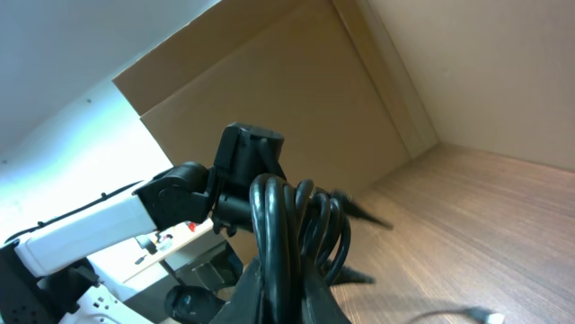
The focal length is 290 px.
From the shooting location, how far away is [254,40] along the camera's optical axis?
88.8 centimetres

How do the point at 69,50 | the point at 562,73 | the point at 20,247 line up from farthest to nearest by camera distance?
the point at 69,50
the point at 562,73
the point at 20,247

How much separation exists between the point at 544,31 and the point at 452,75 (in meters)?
0.257

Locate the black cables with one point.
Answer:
[279,224]

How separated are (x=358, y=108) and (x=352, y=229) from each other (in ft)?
1.245

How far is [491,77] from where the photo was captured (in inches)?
24.02

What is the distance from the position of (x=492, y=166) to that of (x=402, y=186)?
9.20 inches

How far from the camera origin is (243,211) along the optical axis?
0.332 m

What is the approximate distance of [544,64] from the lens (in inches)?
19.44

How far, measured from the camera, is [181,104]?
92.0 centimetres

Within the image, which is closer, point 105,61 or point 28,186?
point 105,61

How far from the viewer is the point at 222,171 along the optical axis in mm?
336

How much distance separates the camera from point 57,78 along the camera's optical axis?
2190mm

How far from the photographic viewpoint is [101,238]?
0.343 m

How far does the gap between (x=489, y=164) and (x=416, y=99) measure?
0.299m

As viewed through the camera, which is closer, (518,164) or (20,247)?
(20,247)

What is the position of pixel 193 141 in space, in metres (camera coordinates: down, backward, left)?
(-0.064, -0.940, 0.293)

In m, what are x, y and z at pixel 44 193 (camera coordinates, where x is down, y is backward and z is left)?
(0.267, -2.385, 1.987)
